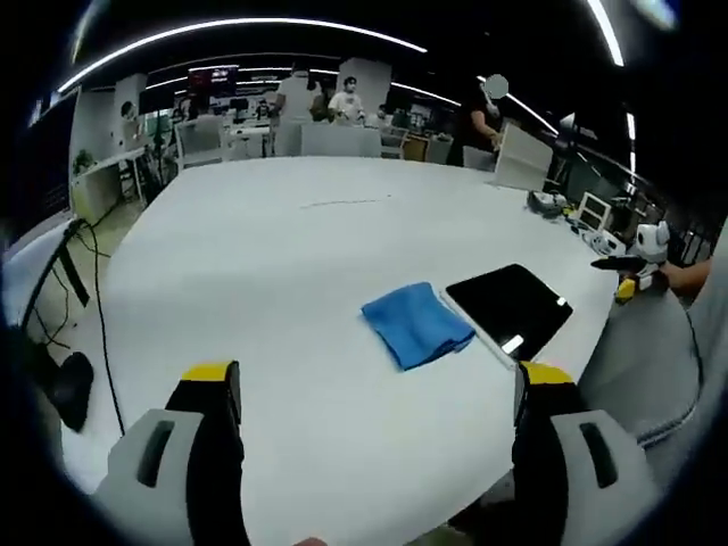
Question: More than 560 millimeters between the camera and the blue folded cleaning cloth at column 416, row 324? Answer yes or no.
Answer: No.

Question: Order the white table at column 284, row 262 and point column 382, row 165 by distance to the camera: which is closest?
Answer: The white table at column 284, row 262.

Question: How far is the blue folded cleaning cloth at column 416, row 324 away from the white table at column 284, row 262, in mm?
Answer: 234 millimeters.

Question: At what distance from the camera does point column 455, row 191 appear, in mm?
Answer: 883 millimeters.

